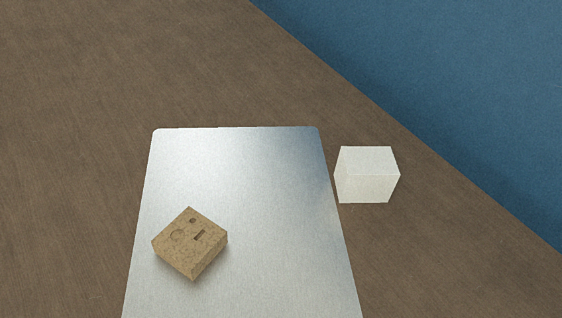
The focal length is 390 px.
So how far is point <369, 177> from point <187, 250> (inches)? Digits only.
11

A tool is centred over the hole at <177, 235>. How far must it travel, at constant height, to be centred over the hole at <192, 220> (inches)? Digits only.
1

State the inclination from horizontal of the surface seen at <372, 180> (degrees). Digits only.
90

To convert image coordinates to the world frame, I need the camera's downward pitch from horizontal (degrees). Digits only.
48

